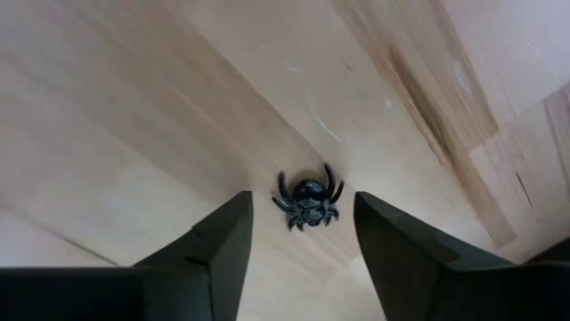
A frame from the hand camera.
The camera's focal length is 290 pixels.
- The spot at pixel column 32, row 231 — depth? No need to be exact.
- 11 centimetres
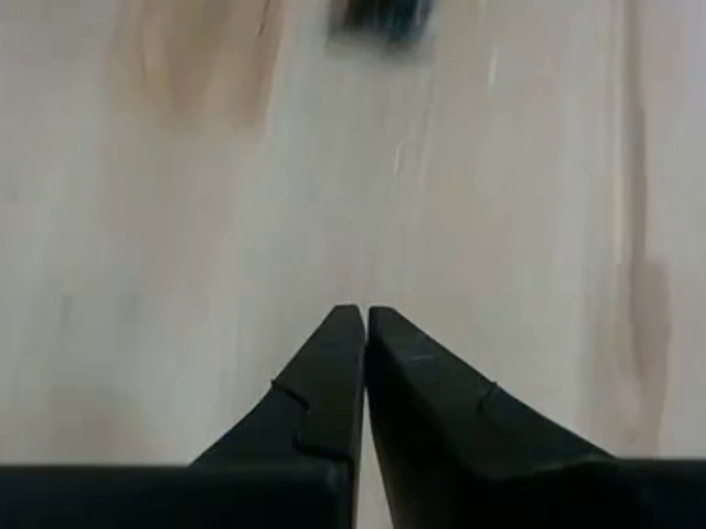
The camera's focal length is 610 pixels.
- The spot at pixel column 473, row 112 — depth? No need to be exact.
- 17 centimetres
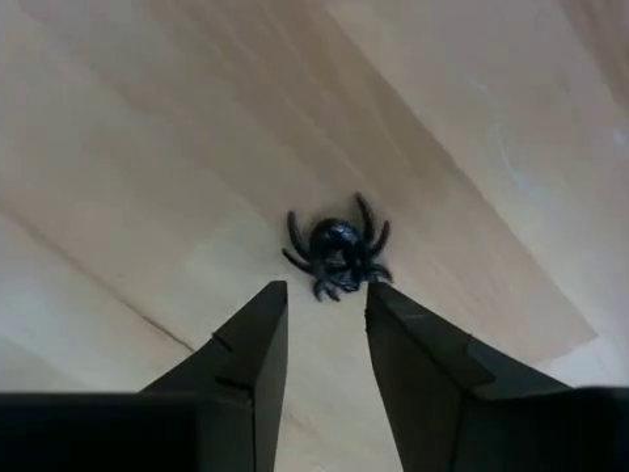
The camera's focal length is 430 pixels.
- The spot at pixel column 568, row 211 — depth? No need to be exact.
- 11 centimetres
